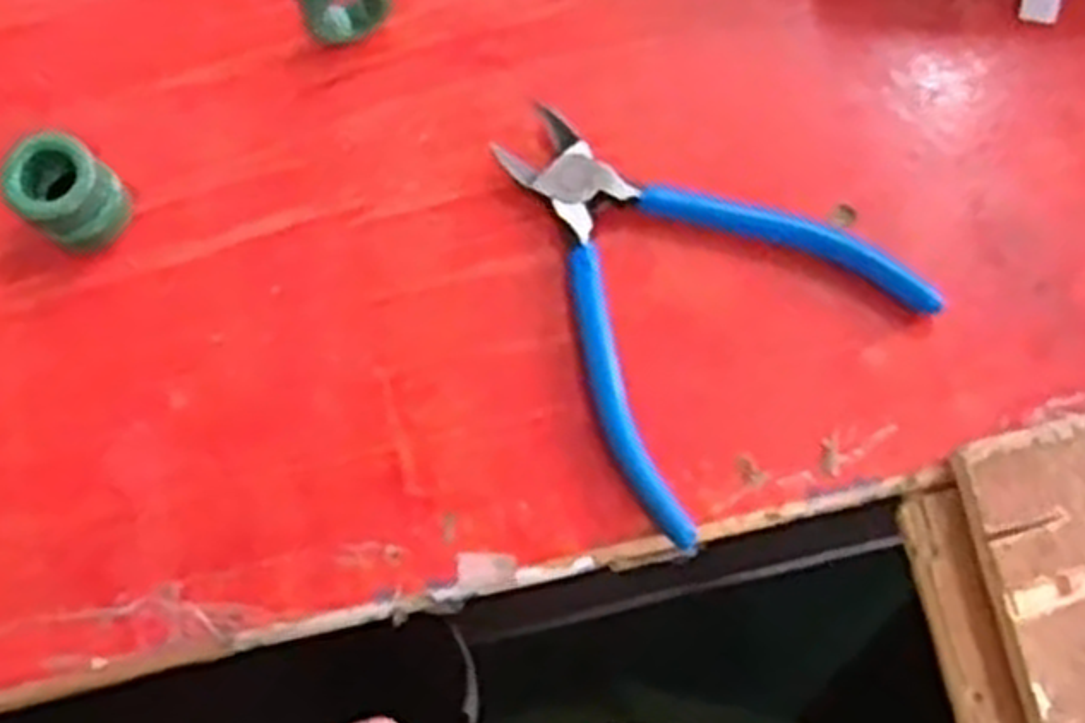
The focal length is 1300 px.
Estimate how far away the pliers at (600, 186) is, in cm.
42.7
